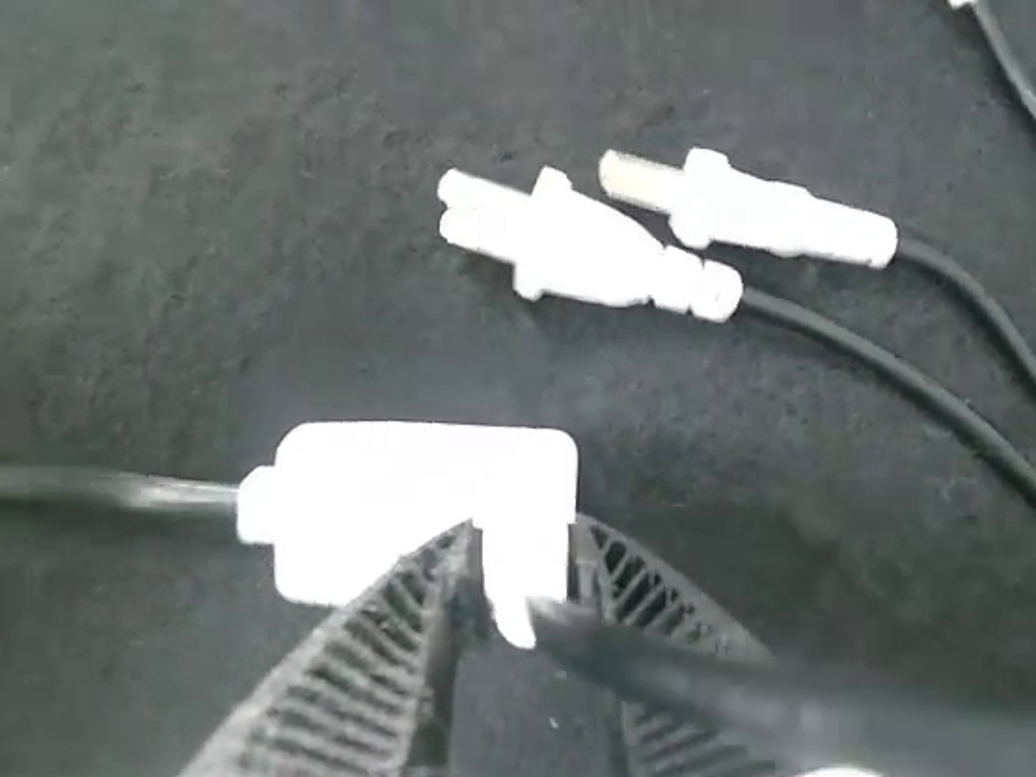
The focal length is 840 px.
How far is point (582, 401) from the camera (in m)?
0.155
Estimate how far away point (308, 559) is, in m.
0.136
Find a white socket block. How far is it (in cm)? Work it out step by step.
Pixel: (412, 492)
Endpoints: (238, 514), (566, 539)
Size in the image = √((566 - 238)² + (539 - 514)²) = 329 px
Real size ≈ 5.4 cm
Depth = focal length × real size / size in the image = 840 × 5.4 / 329 = 13.8 cm
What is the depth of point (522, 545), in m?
0.129
